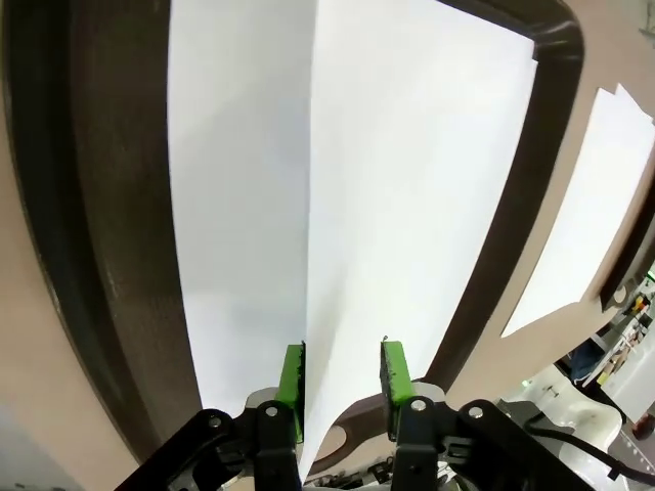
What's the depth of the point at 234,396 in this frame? ~231 mm
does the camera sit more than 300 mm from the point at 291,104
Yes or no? no
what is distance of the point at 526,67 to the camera ~188 mm
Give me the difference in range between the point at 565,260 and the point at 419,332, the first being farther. ~85 mm
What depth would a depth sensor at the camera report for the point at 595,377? ~1950 mm
